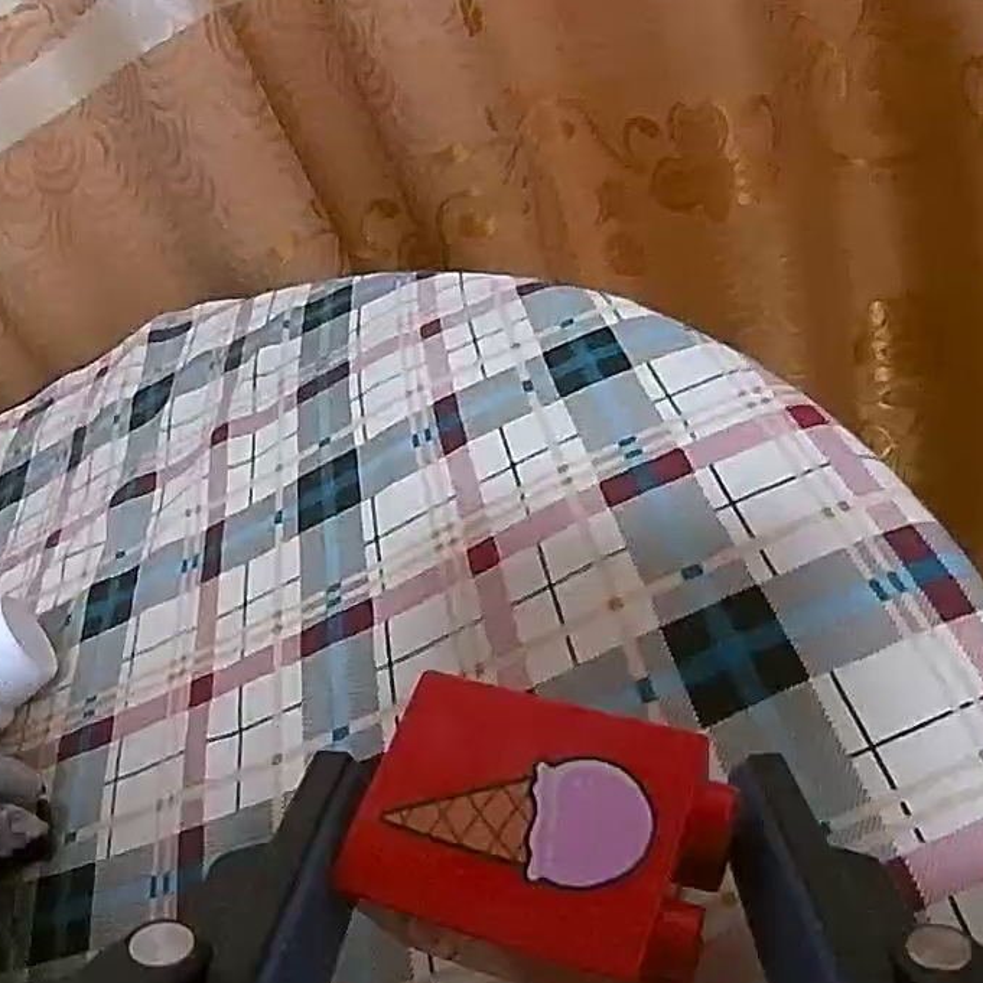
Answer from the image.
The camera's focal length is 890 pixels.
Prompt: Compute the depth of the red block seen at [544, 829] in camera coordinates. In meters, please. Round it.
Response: I'd estimate 0.10 m.

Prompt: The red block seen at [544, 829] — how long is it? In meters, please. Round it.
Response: Roughly 0.04 m at its longest.

